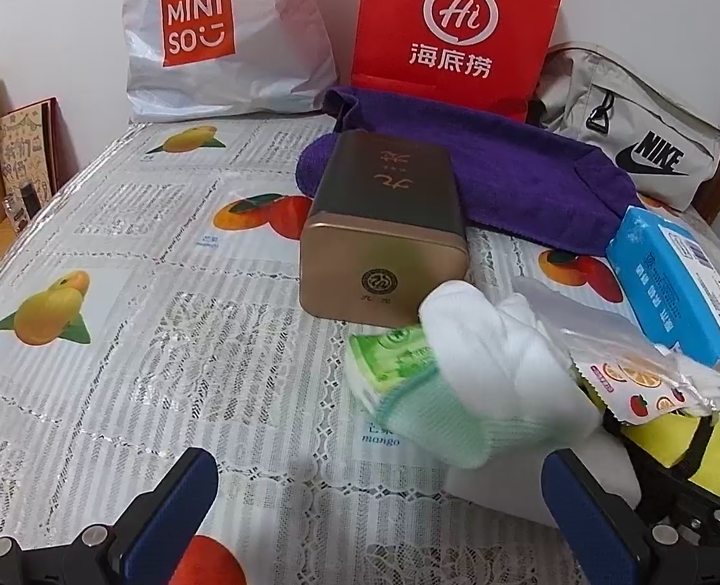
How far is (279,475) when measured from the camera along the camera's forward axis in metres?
0.148

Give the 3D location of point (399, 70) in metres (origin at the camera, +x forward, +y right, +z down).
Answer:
(0.412, 0.043, -0.269)

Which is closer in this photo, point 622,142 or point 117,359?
point 117,359

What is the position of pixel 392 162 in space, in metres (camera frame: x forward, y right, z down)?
(0.221, 0.018, -0.077)

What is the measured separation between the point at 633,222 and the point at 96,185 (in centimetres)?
46.9

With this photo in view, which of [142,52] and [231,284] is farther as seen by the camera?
[142,52]

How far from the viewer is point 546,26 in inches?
13.49

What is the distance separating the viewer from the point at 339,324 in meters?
0.211

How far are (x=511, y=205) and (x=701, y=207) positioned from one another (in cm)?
66.7

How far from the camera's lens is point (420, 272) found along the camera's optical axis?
0.185 meters

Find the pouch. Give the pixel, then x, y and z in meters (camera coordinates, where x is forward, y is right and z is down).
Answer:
(684,445), at (0.127, 0.155, 0.068)

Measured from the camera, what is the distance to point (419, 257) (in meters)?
0.179

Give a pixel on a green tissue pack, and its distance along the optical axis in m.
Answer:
(387, 354), 0.167 m

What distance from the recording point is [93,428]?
0.147 m

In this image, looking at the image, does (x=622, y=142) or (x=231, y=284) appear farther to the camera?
(x=622, y=142)

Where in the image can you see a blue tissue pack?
(678,287)

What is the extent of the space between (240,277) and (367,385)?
0.360 ft

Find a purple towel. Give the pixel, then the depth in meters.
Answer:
(521, 173), 0.381 meters

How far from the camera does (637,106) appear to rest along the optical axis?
38.0 centimetres

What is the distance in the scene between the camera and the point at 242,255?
242 mm

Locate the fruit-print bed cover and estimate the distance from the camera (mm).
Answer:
(134, 293), 209 mm

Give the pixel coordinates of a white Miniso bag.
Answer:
(215,21)

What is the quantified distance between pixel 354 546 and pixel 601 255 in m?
0.306
